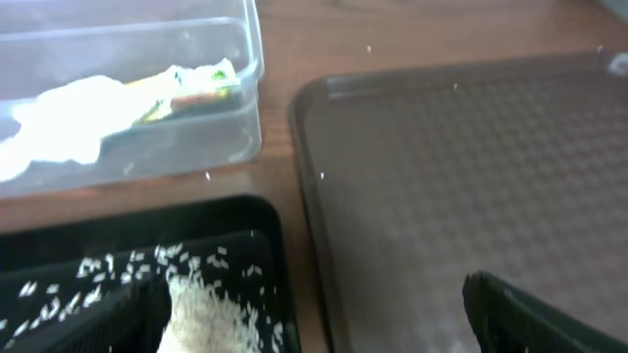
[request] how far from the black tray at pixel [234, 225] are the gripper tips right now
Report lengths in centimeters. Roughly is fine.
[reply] Measured at the fingertips, my distance to the black tray at pixel [234, 225] is 16 cm.
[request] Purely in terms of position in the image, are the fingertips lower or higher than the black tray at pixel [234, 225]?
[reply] The fingertips are lower in the image.
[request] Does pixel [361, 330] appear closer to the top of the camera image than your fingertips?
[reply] No.
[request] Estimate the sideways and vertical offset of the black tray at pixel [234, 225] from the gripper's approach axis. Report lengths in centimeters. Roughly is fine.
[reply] Aligning the claw with the black tray at pixel [234, 225] in the gripper frame takes 6 cm left and 6 cm down.
